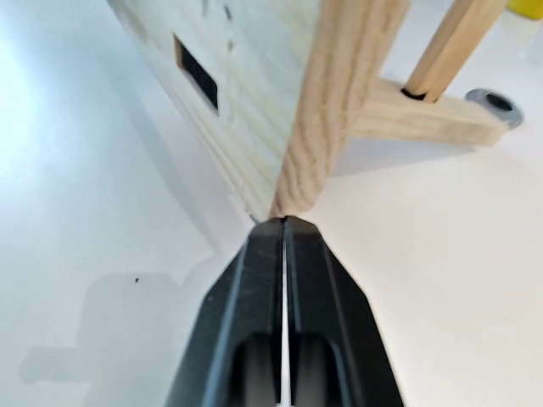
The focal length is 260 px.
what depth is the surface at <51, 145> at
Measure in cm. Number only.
19.5
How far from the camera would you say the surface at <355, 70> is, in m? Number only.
0.072
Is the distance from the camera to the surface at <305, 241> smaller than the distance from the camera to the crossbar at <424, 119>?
Yes.
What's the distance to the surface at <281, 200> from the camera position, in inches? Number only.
3.6
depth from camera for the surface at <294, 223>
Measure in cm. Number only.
8.3
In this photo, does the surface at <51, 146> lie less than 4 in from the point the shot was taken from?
No.
